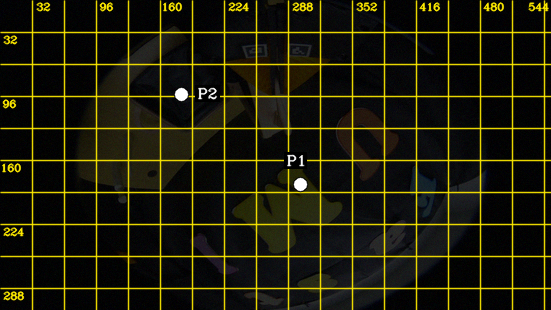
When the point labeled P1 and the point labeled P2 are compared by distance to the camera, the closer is the point labeled P2.
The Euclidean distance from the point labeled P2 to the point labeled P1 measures fifty-three centimetres.
